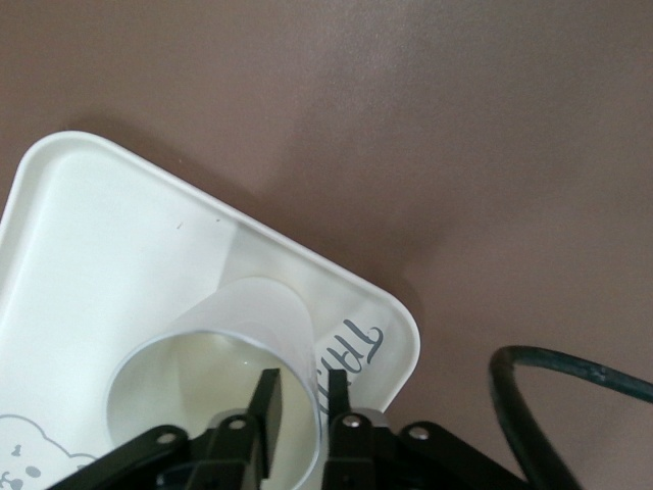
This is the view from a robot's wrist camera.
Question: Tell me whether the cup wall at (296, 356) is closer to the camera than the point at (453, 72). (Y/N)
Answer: Y

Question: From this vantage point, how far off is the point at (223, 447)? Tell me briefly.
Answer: About 10.6 cm.

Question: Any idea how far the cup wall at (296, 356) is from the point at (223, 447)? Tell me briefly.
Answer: Looks like 4.6 cm.

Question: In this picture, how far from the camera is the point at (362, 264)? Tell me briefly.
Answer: About 20.8 cm from the camera.

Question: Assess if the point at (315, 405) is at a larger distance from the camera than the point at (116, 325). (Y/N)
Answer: N

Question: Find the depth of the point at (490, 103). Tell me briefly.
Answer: It's 18.4 cm away.

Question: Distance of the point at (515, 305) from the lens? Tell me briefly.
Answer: The depth is 20.9 cm.

